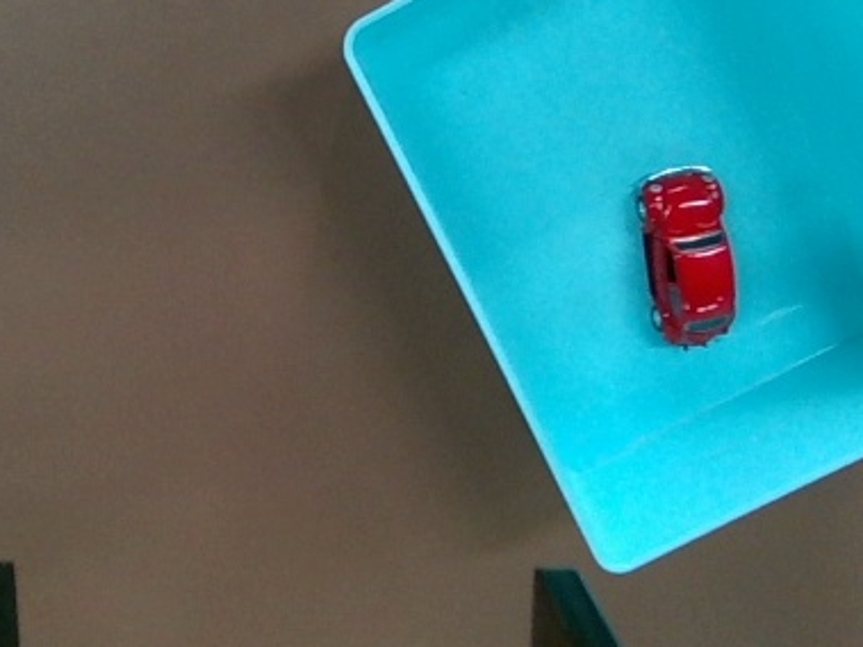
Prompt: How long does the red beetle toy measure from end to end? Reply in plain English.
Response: Somewhere around 105 mm.

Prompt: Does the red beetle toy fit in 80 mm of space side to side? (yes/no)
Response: yes

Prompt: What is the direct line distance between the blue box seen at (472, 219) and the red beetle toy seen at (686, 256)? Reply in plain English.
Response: That's roughly 124 mm.

